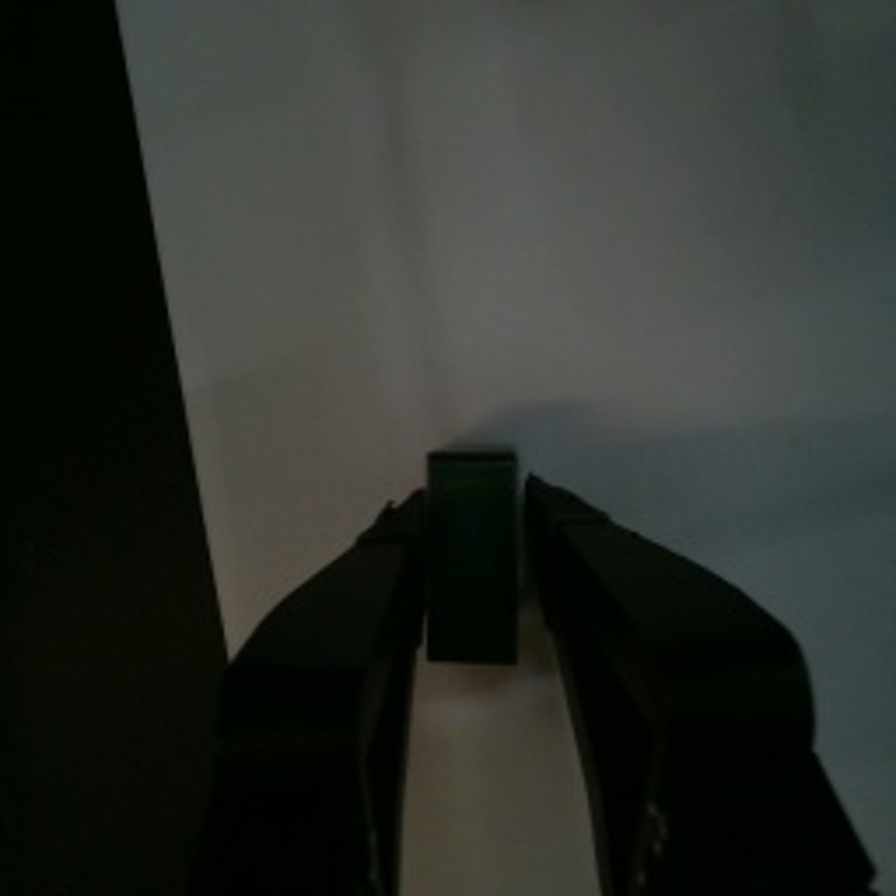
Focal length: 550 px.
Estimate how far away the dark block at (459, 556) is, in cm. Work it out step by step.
Actual size ~ 2.0 cm
Opposite edges: (428, 556), (516, 556)
Size in pixels = 516 - 428 = 88 px
Depth = focal length * actual size / size in pixels = 550 * 2.0 / 88 = 12.5 cm
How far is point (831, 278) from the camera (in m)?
0.14
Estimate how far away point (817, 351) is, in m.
0.14
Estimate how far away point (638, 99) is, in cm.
15.0
